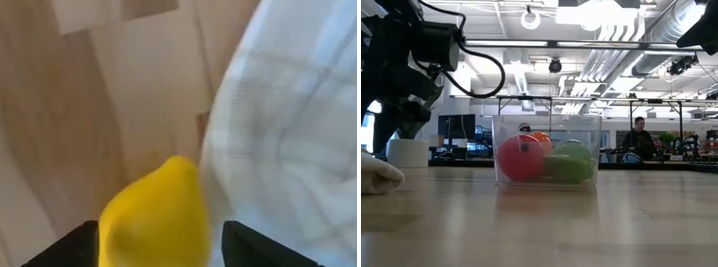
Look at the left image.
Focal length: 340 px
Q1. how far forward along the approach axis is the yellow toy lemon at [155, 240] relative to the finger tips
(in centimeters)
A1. 0.7 centimeters

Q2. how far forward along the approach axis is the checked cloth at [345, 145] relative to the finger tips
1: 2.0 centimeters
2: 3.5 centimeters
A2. 2

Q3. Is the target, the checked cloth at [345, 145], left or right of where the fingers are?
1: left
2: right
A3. 2

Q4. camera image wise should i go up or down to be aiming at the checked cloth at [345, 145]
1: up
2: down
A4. 1

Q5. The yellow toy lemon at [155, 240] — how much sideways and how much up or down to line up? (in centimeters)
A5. 0.4 centimeters left / 0.5 centimeters down

